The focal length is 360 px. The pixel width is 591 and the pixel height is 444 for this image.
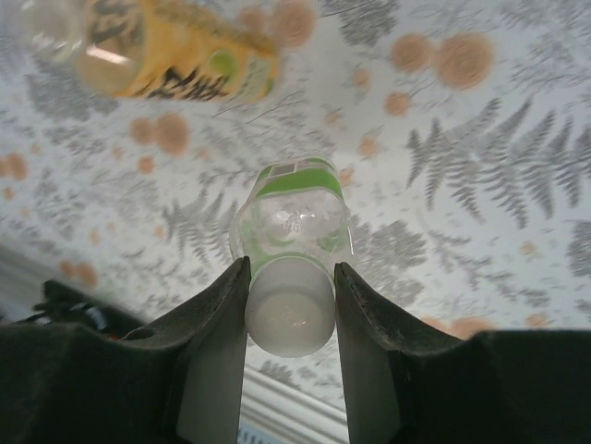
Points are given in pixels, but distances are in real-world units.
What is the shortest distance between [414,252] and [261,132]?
7.27 inches

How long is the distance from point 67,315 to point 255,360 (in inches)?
11.03

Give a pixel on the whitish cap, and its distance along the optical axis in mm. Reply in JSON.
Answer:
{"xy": [290, 318], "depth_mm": 125}

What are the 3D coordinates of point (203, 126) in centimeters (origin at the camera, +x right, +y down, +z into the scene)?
(-9.8, -9.8, 37.8)

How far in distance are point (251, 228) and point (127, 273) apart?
0.384m

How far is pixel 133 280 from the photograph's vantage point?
1.585 feet

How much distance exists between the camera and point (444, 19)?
0.902 feet

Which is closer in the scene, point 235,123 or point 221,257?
point 235,123

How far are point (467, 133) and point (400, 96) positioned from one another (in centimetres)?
6.2

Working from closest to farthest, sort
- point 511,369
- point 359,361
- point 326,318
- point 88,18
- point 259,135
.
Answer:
point 511,369, point 359,361, point 326,318, point 88,18, point 259,135

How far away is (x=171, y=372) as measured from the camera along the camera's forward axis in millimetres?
52

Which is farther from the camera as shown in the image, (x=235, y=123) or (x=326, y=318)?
(x=235, y=123)

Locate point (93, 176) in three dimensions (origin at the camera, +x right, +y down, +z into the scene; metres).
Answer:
(-0.259, -0.056, 0.458)

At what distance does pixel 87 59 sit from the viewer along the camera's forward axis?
0.179m

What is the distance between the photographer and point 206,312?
0.295 ft

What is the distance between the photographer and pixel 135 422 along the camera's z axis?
0.049m

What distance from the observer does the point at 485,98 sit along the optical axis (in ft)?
0.915

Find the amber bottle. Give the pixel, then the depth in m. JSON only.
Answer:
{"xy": [157, 51], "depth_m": 0.190}

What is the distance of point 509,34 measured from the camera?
0.862ft
